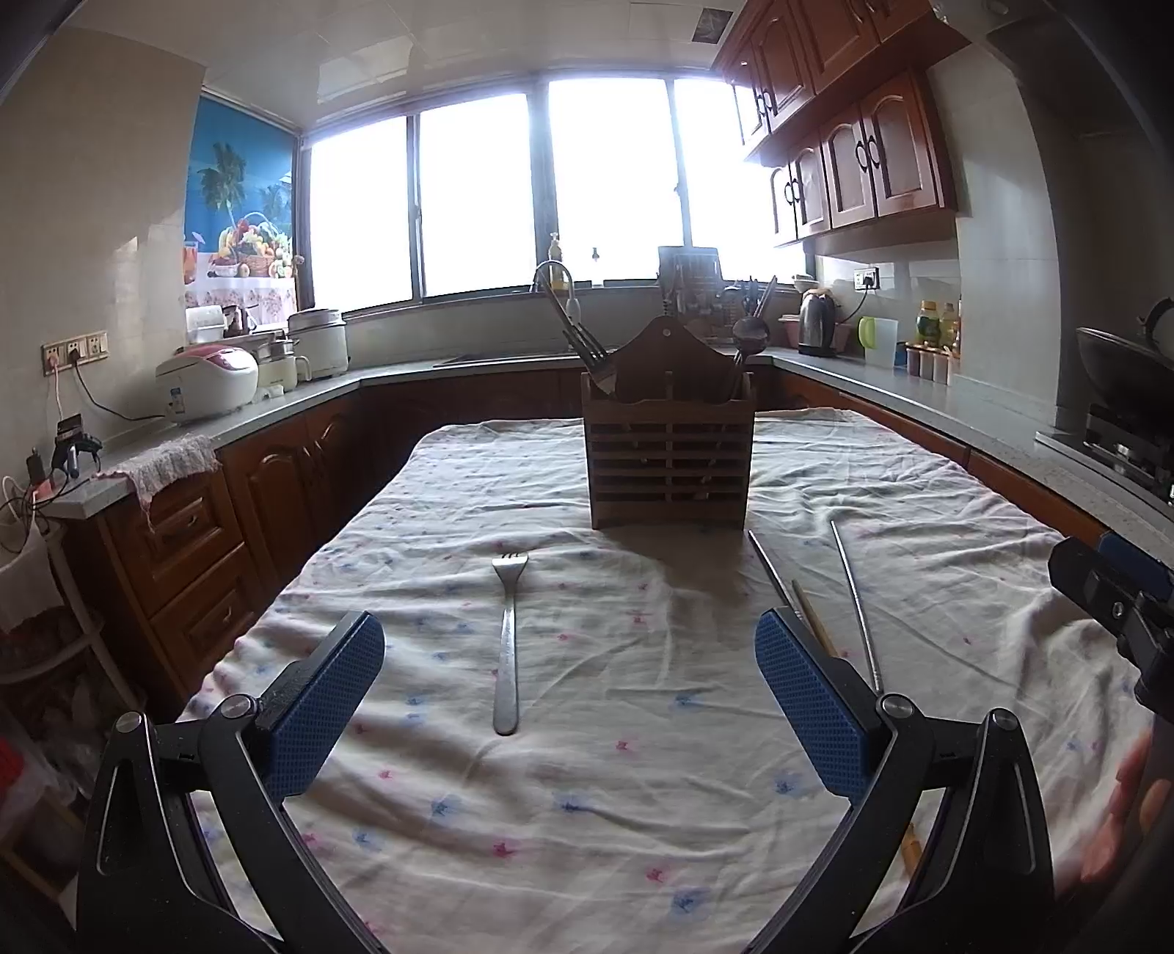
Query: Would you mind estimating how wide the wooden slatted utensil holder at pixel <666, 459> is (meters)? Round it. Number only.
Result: 0.14
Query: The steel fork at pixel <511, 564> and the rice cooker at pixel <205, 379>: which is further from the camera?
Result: rice cooker
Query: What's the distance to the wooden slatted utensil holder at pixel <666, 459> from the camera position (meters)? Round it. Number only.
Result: 0.38
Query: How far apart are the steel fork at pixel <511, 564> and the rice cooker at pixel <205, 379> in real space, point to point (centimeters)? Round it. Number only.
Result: 121
